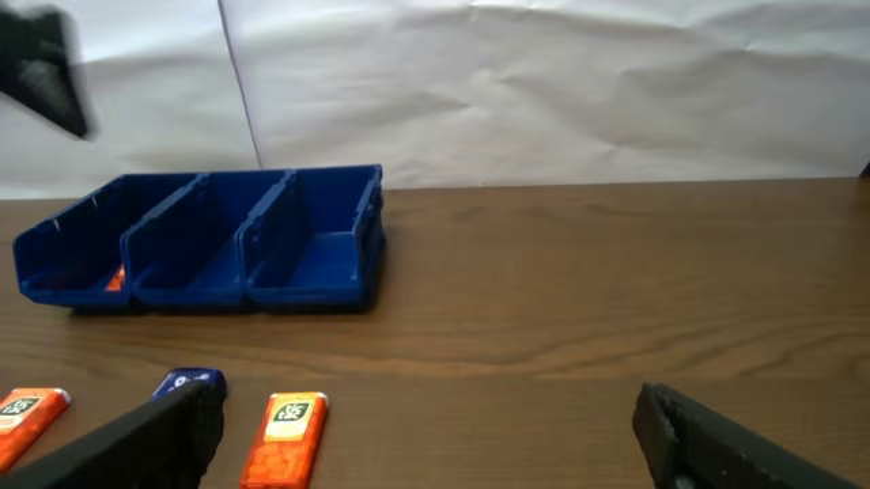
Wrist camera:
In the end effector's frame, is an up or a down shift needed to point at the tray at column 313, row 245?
Down
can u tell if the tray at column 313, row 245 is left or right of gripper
Left
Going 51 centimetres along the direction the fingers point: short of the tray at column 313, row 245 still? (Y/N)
N
